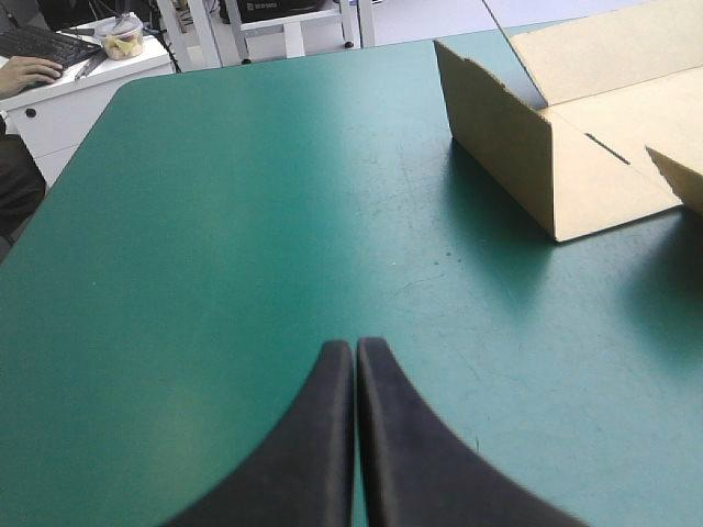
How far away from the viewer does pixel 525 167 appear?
386 millimetres

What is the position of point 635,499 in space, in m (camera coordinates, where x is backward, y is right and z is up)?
(-0.256, 0.134, -0.123)

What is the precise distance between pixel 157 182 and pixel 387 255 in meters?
0.240

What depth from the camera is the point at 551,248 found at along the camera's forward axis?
386mm

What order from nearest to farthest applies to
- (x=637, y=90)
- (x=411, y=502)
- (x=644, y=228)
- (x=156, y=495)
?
(x=411, y=502) < (x=156, y=495) < (x=644, y=228) < (x=637, y=90)

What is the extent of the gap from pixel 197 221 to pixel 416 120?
0.237m

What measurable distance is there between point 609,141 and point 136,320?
410 mm

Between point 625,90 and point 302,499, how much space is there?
1.892ft

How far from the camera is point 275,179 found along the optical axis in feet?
1.605

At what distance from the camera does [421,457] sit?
7.3 cm

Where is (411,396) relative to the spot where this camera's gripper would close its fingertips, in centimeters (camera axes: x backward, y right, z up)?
(3.0, 0.9, 0.5)

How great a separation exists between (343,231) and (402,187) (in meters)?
0.072

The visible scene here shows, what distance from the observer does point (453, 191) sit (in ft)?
1.468

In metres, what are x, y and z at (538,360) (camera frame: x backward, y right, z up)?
(-0.317, 0.111, -0.073)

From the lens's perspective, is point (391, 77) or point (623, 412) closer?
point (623, 412)

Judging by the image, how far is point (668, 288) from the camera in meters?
0.348

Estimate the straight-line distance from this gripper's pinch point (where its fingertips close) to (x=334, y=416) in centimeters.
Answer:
3.5

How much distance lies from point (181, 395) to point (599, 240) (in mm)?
298

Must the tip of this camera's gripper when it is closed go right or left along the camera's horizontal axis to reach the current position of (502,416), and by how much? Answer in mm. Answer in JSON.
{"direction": "right", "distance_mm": 81}

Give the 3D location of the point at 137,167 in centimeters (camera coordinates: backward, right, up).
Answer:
(-53.0, -20.4, 6.7)

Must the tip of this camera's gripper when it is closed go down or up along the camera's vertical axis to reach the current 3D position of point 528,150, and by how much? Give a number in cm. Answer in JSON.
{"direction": "up", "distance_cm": 9.0}

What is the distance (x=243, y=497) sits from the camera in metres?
0.064

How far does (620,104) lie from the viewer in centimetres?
51.8

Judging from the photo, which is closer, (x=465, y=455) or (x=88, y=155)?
(x=465, y=455)

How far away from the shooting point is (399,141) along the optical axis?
517 mm

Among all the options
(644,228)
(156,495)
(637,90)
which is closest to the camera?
(156,495)

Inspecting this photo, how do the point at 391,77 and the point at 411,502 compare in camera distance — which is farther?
the point at 391,77
